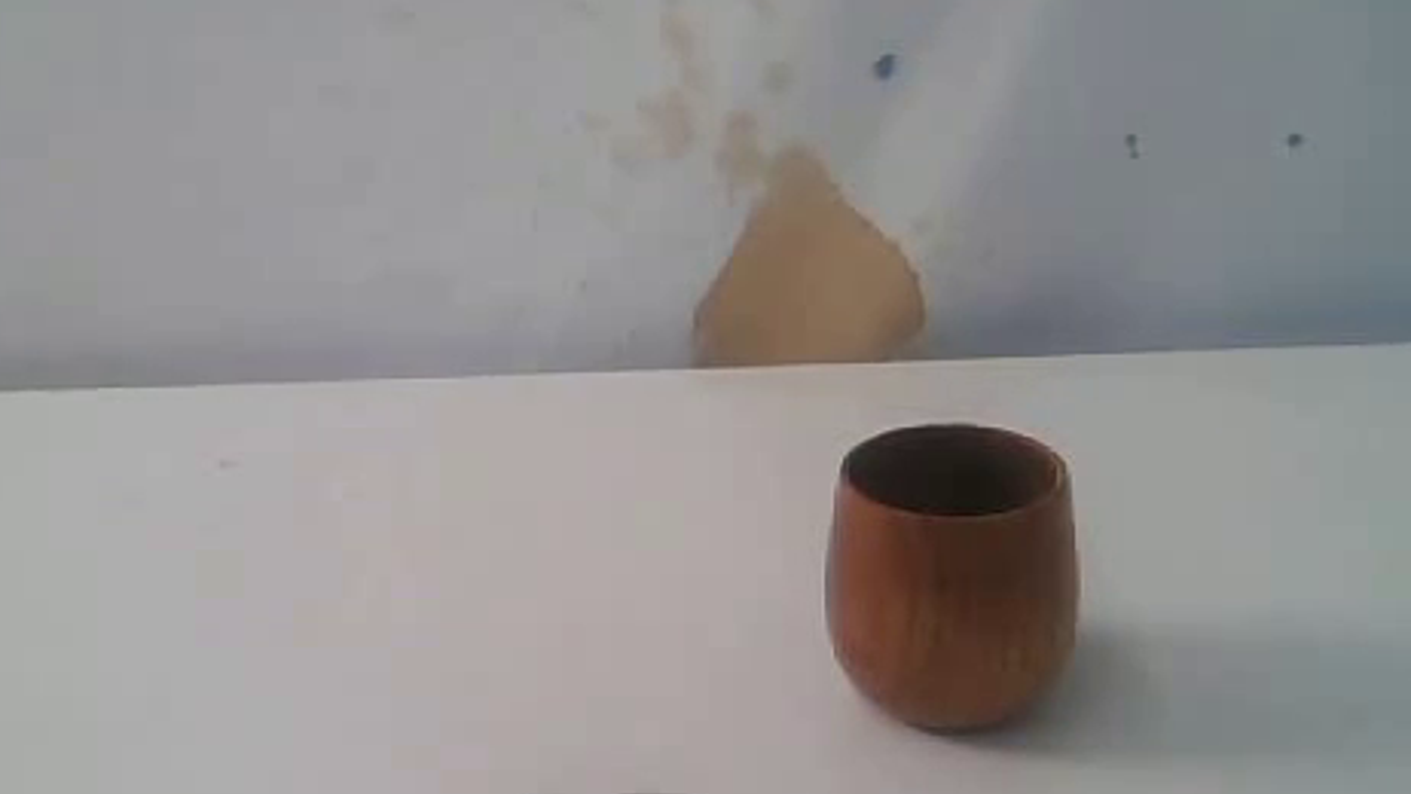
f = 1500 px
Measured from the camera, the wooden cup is 41.4 centimetres away.
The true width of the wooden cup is 6.9 centimetres.
